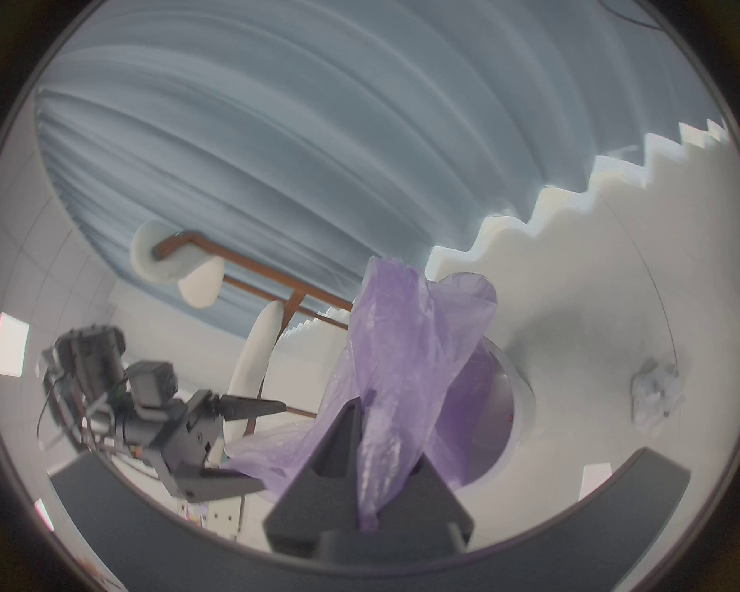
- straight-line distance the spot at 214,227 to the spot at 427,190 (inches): 31.6
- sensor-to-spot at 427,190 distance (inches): 17.3
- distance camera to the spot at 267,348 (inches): 14.9
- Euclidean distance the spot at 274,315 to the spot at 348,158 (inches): 15.8
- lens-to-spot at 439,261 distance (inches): 26.8
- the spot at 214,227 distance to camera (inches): 26.2
